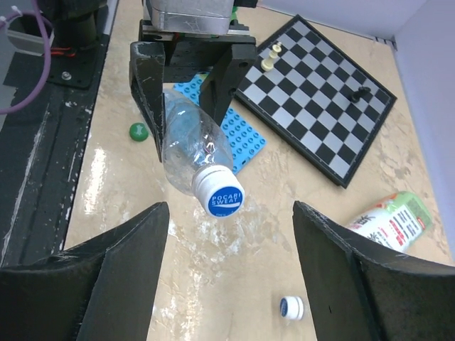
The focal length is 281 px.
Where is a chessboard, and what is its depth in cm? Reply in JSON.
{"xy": [320, 93], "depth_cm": 58.6}
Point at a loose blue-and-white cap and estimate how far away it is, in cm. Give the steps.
Location: (292, 308)
Opposite edges: (280, 308), (304, 308)
Size in the image = 304 − 280 = 24 px
True size ≈ 3.2 cm
Depth = focal length × true size ÷ size in the image = 281 × 3.2 ÷ 24 = 37.5 cm
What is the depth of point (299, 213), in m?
0.135
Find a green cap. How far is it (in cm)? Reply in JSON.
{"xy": [138, 131], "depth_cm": 44.6}
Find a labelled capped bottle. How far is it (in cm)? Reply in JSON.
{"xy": [394, 216], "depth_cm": 45.4}
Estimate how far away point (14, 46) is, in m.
0.442
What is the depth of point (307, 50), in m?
0.628
